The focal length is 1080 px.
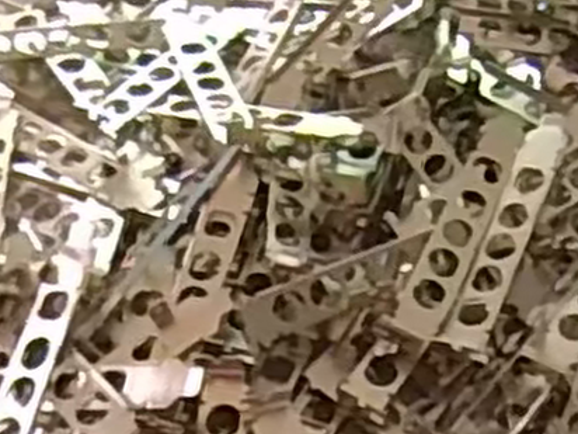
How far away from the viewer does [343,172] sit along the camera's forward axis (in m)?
0.462

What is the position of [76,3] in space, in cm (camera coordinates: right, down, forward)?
(-10.4, -10.6, 55.4)

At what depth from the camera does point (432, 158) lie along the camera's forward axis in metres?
0.463

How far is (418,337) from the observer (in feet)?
1.349

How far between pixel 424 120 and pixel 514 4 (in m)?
0.100

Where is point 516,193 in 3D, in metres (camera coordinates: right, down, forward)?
(0.094, -0.010, 0.436)

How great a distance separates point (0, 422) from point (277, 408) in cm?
9.6

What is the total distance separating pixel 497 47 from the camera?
1.704 ft

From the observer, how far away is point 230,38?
0.523 m

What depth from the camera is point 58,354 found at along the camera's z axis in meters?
0.406

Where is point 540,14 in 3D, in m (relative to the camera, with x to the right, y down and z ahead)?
(0.122, -0.098, 0.513)

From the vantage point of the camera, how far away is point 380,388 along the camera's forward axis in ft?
1.335

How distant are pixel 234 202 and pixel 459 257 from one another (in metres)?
0.094

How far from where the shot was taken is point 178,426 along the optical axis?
1.283 ft

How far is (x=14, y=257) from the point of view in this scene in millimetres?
427
